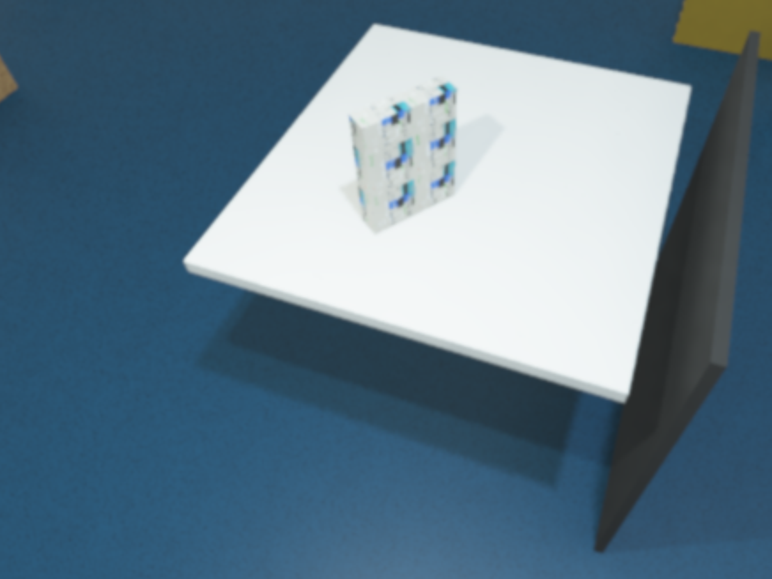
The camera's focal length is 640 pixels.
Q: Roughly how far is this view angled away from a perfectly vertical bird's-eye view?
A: 39 degrees
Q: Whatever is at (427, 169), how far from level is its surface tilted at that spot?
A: 90 degrees
